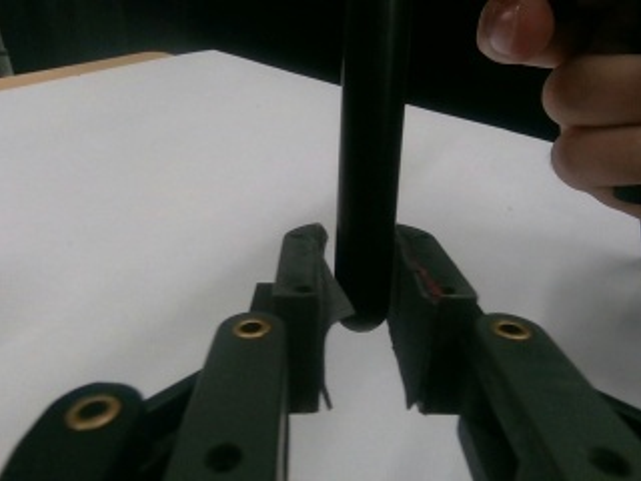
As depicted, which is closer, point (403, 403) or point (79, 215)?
point (403, 403)

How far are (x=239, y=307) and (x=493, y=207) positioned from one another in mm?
198

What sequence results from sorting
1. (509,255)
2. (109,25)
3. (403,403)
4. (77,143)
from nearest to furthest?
(403,403) < (509,255) < (77,143) < (109,25)

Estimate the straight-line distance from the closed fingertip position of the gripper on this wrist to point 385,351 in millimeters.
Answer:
85

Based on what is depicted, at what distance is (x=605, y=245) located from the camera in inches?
11.10

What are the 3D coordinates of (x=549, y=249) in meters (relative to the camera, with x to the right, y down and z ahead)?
(0.141, 0.006, 0.268)

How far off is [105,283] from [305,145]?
0.657 feet

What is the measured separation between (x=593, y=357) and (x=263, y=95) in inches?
14.29

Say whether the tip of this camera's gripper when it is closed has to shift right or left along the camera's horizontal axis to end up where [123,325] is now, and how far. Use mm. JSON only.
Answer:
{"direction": "left", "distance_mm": 90}

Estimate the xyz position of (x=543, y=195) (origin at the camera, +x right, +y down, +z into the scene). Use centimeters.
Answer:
(16.9, -3.4, 33.0)

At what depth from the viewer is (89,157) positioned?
0.290 m

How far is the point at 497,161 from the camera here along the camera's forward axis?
0.373 meters

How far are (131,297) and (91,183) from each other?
110mm

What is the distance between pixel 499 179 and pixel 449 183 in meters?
0.049

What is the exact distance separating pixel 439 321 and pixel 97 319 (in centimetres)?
15.9

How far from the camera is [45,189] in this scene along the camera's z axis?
0.253 m

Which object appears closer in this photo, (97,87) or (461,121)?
(97,87)

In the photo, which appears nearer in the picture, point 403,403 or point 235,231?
point 403,403

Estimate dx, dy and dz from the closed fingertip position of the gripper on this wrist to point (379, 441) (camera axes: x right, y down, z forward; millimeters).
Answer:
(13, 63, 39)

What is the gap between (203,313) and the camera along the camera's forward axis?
190 mm

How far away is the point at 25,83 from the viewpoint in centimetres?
44.3

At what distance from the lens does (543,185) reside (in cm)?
34.6

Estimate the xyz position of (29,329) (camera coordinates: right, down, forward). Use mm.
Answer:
(-117, 36, 171)

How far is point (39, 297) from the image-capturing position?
0.185 metres

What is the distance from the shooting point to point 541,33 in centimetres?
11.9

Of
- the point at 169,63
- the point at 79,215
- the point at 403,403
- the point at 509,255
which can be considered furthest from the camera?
the point at 169,63

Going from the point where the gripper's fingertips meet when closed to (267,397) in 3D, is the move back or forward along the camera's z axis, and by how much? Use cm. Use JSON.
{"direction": "back", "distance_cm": 5.9}
